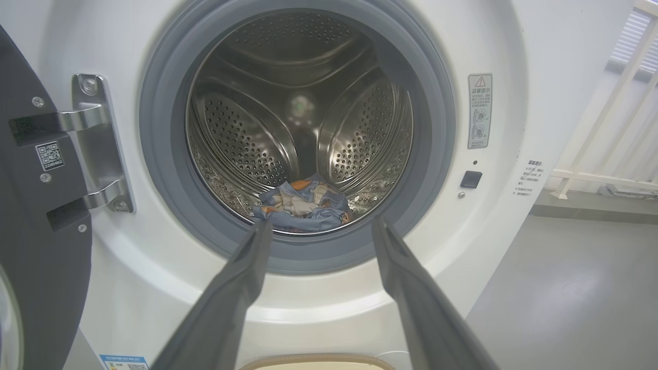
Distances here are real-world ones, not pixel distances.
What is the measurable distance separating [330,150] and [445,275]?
1.284ft

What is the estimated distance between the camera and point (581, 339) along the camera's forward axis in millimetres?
678

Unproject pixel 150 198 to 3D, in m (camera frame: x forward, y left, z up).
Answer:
(0.272, 0.200, -0.001)

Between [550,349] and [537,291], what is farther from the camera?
[537,291]

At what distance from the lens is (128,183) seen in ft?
0.838

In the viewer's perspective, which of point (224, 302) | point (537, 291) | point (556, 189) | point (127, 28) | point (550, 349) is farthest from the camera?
point (556, 189)

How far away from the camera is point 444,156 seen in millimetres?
291

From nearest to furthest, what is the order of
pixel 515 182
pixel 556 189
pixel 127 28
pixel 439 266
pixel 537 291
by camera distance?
1. pixel 127 28
2. pixel 515 182
3. pixel 439 266
4. pixel 537 291
5. pixel 556 189

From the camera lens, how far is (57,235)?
0.644 ft

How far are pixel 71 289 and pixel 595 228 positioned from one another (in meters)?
2.063

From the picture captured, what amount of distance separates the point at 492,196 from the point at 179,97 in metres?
0.374

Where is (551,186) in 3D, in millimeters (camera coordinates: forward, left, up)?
(1427, -1293, 70)

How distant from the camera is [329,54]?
52.9cm

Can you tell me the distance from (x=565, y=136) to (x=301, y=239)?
36.5cm

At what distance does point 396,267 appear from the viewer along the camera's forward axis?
78 millimetres

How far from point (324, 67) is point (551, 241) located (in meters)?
1.320

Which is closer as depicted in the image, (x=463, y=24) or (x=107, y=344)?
(x=463, y=24)

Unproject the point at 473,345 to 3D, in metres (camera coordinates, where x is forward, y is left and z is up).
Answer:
(0.054, -0.032, -0.033)

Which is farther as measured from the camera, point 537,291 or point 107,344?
point 537,291

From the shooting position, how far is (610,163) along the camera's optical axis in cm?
142.3

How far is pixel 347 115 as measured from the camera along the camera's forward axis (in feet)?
1.963

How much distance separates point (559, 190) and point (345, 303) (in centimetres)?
172.0

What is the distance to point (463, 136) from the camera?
0.284 meters
